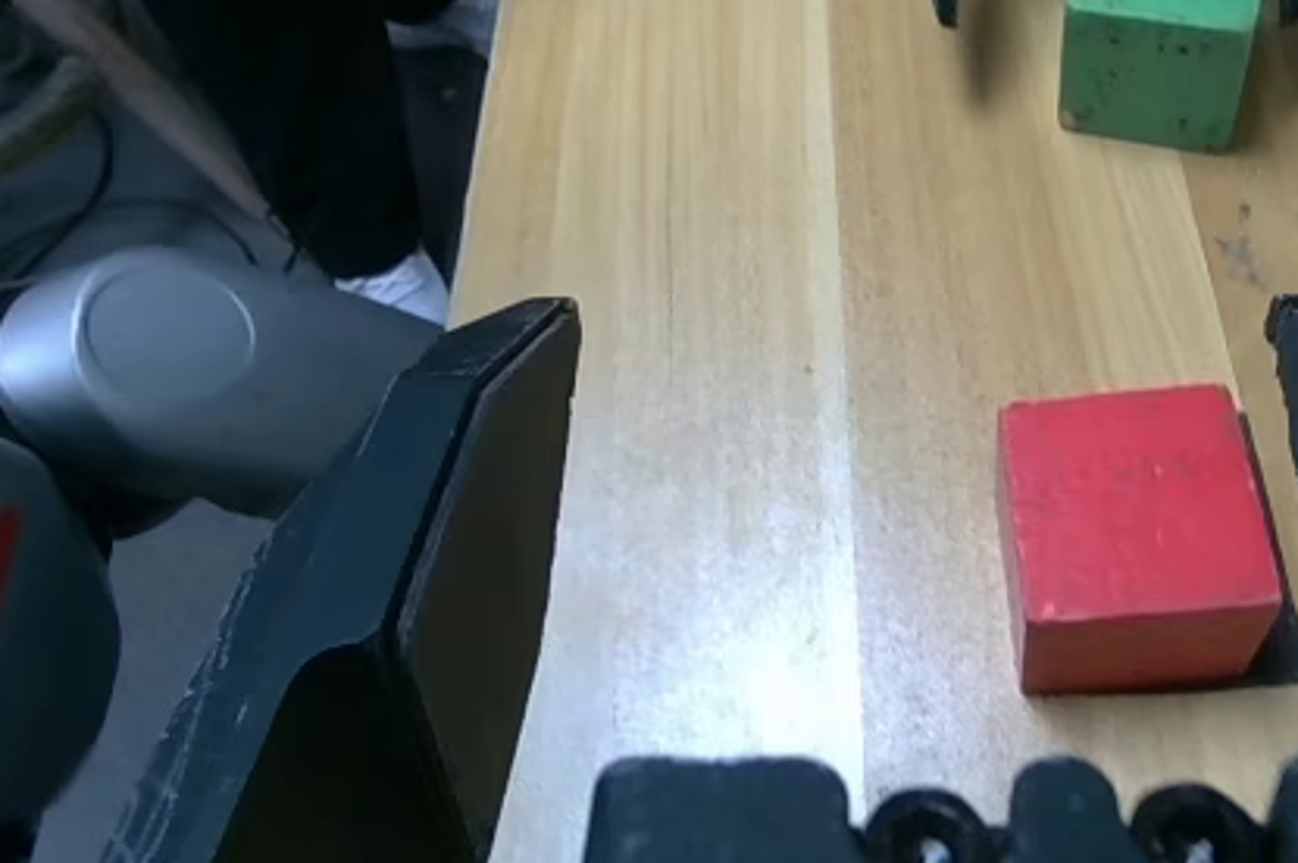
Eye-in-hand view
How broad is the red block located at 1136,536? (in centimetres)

4.2 cm

